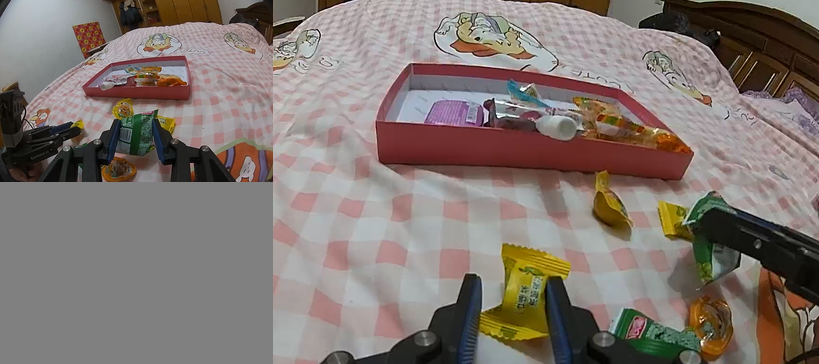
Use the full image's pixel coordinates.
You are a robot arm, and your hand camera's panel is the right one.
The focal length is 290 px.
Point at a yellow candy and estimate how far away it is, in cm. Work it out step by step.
Pixel: (524, 298)
Edge pixels: (512, 341), (538, 249)
Apparent size = √((538 - 512)² + (341 - 249)²) = 96 px
Real size ≈ 4.2 cm
Distance from the camera = focal length × real size / apparent size = 290 × 4.2 / 96 = 12.7 cm
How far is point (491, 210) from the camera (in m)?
0.174
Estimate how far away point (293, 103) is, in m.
0.260
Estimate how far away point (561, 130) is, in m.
0.173
